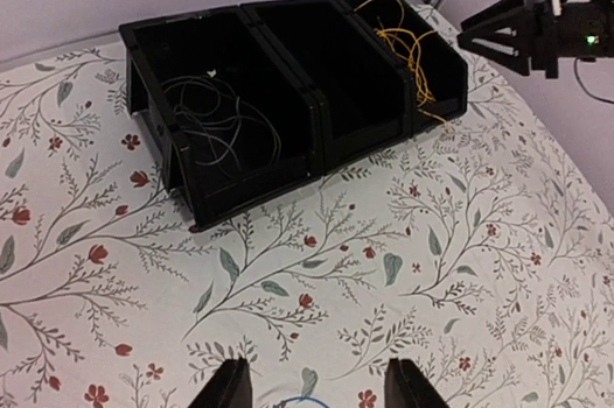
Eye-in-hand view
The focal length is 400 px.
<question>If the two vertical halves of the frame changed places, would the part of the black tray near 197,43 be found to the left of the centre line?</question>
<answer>No.</answer>
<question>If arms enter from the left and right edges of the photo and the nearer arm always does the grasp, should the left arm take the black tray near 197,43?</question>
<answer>Yes.</answer>
